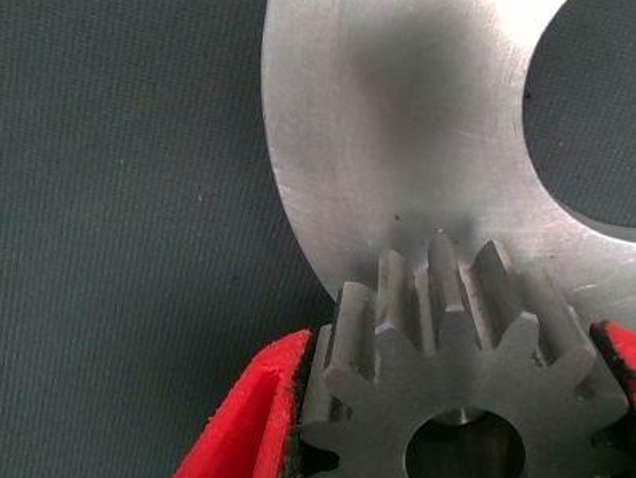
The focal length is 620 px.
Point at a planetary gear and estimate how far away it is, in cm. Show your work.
Location: (458, 403)
Endpoints: (305, 401), (627, 401)
Span in pixels = 627 - 305 = 322 px
Actual span ≈ 4.0 cm
Depth = focal length × actual span / span in pixels = 620 × 4.0 / 322 = 7.7 cm
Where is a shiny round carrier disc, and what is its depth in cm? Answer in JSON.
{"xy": [394, 90], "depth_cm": 9.9}
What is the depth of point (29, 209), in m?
0.113
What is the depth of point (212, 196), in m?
0.112
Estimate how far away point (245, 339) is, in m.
0.122
